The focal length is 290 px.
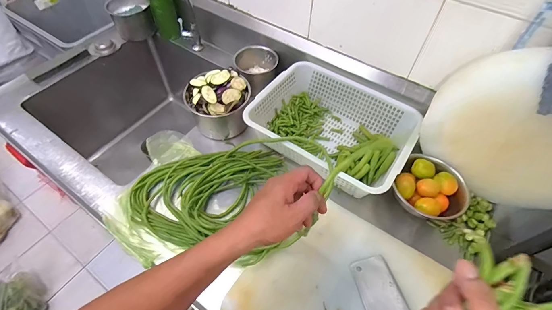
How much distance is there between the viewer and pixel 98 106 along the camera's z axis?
1.09 m

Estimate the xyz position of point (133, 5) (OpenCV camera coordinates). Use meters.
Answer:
(-0.538, -0.562, 1.075)

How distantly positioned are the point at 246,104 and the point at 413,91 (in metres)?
0.44

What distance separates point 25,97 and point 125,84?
32.4 cm

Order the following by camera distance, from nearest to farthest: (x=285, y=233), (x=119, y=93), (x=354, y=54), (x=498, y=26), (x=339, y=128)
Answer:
1. (x=285, y=233)
2. (x=498, y=26)
3. (x=354, y=54)
4. (x=339, y=128)
5. (x=119, y=93)

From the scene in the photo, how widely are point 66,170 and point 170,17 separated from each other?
67.0 cm

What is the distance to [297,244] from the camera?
60.3 centimetres

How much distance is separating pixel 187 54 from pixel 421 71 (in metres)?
0.96

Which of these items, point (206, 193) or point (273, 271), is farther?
point (206, 193)

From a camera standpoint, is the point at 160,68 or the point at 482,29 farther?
the point at 160,68

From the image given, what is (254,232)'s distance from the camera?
1.145ft

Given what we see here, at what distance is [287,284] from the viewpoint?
1.877 ft

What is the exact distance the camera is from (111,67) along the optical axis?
105.6 centimetres

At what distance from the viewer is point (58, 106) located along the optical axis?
0.97 meters

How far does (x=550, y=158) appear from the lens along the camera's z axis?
55.7 cm

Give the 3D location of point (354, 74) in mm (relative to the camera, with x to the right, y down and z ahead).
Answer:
(234, -241, 853)

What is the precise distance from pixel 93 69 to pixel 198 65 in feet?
1.44

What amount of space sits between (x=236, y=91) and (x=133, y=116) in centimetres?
71.8

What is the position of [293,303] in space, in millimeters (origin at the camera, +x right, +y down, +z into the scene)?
(35, 291, 557)

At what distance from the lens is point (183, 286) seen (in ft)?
1.11

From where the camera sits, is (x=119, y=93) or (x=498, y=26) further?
(x=119, y=93)

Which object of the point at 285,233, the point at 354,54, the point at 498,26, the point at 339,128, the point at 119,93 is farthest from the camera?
the point at 119,93

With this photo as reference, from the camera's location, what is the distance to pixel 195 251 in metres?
0.35
